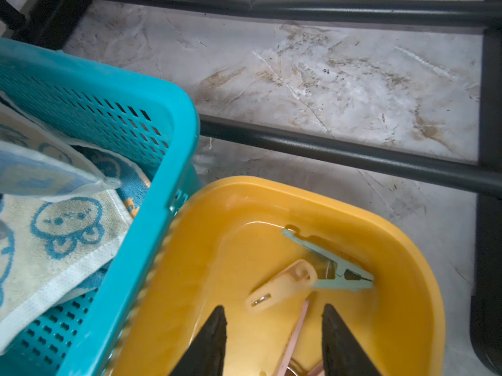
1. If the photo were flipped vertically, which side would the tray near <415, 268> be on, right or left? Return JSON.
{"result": "right"}
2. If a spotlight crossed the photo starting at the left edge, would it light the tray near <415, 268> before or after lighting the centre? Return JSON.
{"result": "after"}
